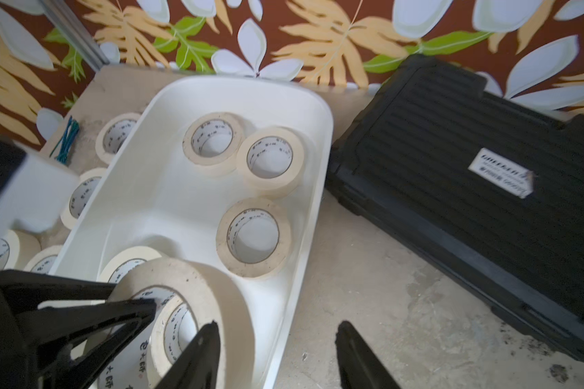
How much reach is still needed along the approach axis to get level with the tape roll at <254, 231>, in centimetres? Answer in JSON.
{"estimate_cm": 26.5}
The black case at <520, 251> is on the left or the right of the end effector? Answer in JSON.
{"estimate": "right"}
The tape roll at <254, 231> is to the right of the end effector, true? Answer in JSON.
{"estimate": false}
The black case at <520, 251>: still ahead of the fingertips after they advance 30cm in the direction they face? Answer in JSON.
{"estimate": false}
